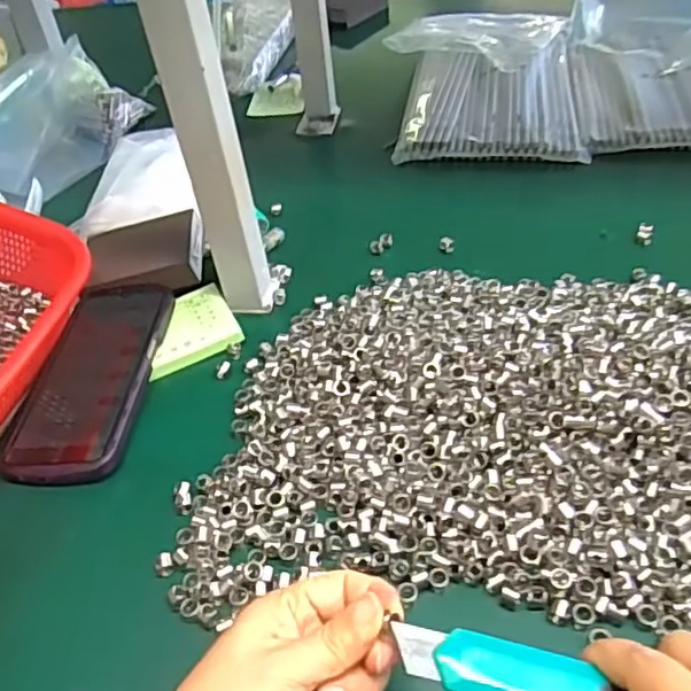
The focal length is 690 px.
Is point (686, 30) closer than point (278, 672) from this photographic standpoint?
No

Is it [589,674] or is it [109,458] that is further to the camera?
[109,458]

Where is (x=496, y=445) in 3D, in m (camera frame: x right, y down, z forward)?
(0.088, 0.058, 0.399)

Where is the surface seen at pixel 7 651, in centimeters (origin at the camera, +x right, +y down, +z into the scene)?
(-18.3, 16.6, 37.5)

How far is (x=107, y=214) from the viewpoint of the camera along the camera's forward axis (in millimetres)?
606

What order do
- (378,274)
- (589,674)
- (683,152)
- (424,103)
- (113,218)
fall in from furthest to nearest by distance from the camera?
1. (424,103)
2. (683,152)
3. (113,218)
4. (378,274)
5. (589,674)

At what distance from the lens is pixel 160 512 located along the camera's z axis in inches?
17.15

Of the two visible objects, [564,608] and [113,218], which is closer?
[564,608]

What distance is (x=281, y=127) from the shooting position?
807 mm

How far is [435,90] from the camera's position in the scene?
785mm

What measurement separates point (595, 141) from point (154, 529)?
1.766 feet

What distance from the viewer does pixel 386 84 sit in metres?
0.83

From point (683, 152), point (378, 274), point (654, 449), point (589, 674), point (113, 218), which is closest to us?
point (589, 674)

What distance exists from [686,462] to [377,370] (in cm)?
18.9

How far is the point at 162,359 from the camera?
502mm

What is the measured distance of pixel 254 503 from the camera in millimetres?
396

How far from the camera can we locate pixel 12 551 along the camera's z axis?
1.352 ft

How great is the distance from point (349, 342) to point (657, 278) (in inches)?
9.34

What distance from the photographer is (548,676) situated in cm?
26.2

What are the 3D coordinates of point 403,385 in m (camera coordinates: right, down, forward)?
(0.037, 0.025, 0.441)

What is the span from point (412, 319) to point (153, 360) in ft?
0.62

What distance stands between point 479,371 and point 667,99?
17.36 inches

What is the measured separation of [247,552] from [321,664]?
0.388ft
